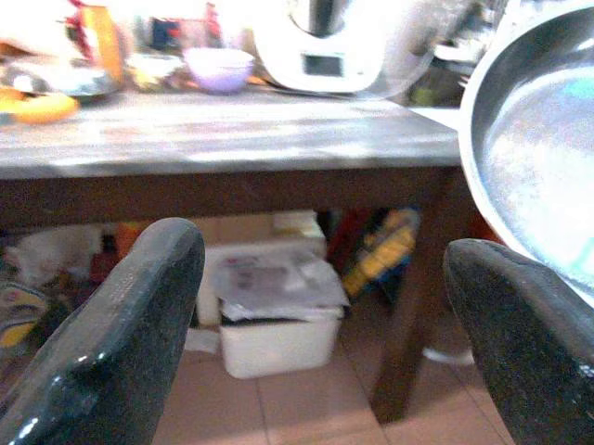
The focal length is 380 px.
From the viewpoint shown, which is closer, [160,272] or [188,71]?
[160,272]

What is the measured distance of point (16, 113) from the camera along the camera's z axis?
510 mm

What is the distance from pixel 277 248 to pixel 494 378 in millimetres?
996

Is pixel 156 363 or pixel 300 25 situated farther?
pixel 300 25

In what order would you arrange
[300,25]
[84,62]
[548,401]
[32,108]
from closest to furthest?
1. [548,401]
2. [32,108]
3. [84,62]
4. [300,25]

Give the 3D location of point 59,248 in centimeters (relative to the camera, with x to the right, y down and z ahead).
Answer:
(-65.3, 7.5, 102.2)

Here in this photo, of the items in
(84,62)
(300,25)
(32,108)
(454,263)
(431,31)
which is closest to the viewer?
(454,263)

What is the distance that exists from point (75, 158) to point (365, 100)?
0.612 metres

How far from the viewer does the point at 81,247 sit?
108.1 centimetres

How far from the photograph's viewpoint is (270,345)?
3.130 ft

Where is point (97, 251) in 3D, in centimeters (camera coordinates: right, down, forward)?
(-60.2, 9.0, 112.2)

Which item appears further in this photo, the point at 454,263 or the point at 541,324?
the point at 454,263

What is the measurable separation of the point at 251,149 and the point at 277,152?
35 millimetres

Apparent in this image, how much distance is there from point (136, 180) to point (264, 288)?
1.799 ft

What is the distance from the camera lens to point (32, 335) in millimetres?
948

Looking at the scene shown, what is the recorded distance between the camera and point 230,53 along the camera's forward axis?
825 mm

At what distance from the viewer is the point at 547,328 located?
6.5 cm

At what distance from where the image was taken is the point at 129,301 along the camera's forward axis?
0.064 m

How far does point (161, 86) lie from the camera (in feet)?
2.530

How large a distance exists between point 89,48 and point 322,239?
2.391 ft

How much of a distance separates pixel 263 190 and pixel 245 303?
46.2 centimetres

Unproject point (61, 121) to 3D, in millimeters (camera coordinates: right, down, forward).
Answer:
(-347, -145, 548)

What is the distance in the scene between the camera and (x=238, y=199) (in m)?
0.503
